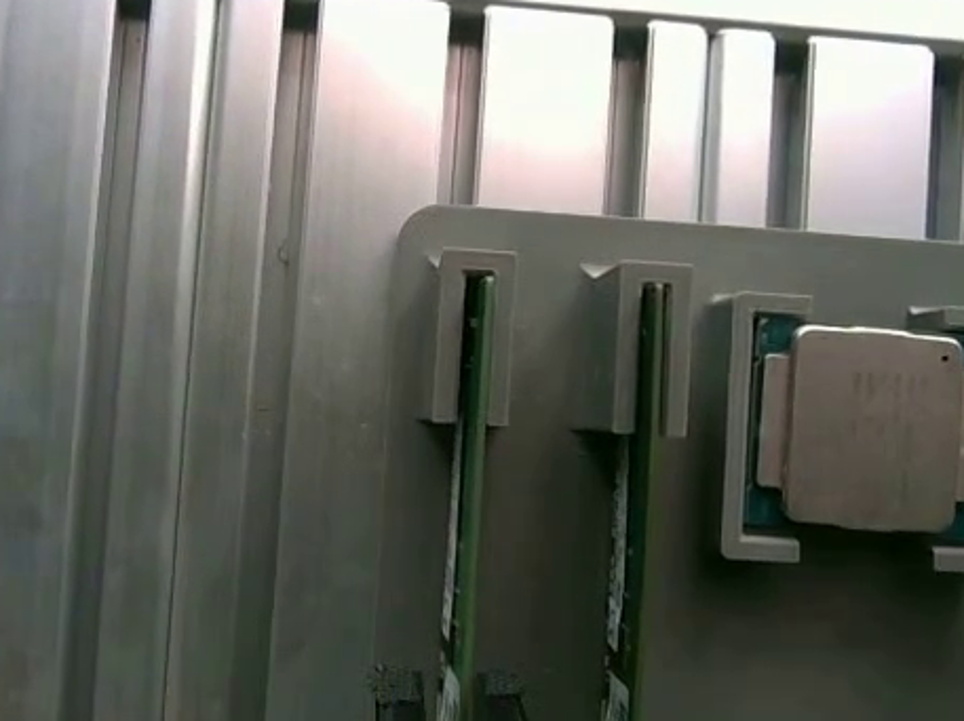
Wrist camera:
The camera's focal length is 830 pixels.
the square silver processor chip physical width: 0.038 m.
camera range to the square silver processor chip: 0.176 m.
